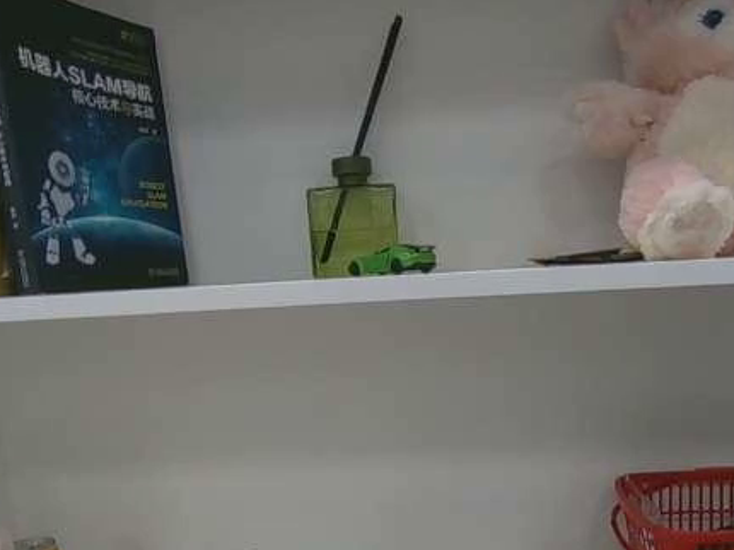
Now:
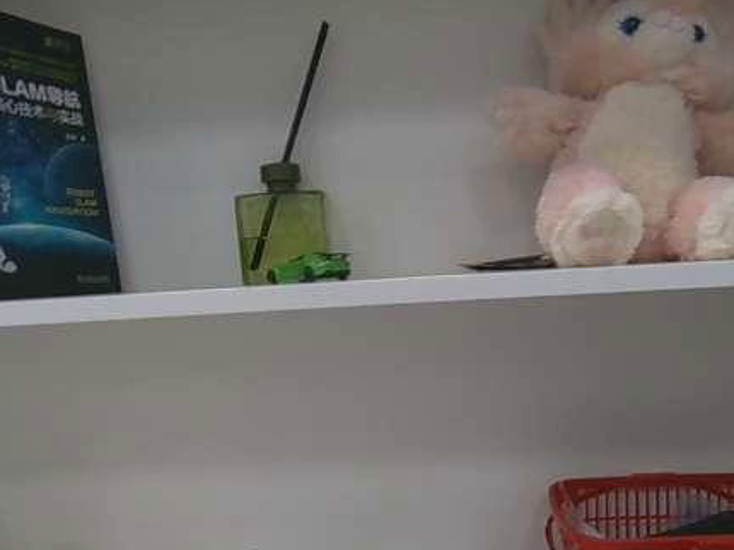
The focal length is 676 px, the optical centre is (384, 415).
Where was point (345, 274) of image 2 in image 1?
[430, 266]
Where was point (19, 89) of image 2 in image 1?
[97, 82]
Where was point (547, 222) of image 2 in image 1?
[633, 216]
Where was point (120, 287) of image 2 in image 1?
[188, 280]
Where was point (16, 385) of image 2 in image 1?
[79, 377]
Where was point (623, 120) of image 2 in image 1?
[705, 114]
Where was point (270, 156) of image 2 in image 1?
[341, 149]
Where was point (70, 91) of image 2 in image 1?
[143, 85]
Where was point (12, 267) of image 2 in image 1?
[91, 259]
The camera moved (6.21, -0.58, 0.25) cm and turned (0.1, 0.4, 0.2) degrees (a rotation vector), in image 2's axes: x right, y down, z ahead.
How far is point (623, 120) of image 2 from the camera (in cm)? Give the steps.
Same point in image 1: (705, 114)
Lens distortion: small
Corrected for the turn = (705, 114) rotated by (-0.1, -0.4, -0.2) degrees = (698, 115)
Parallax in x = 698 − 623 = 75 px
Pixels from centre = 698 − 384 = 314 px
Depth = (focal length × move right − pixels from centre × move ahead) ÷ parallax = (676 × 6.21 − 314 × 0.25) ÷ 75 = (4197.96 − 78.5) ÷ 75 = 4119.46 ÷ 75 = 54.9 cm
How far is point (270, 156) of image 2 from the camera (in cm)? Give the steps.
Same point in image 1: (341, 149)
Lens distortion: small
Corrected for the turn = (341, 149) rotated by (-0.1, -0.4, -0.2) degrees = (335, 150)
Parallax in x = 335 − 270 = 65 px
Pixels from centre = 335 − 384 = -49 px
Depth = (focal length × move right − pixels from centre × move ahead) ÷ parallax = (676 × 6.21 − (-49) × 0.25) ÷ 65 = (4197.96 − (-12.25)) ÷ 65 = 4210.21 ÷ 65 = 64.8 cm
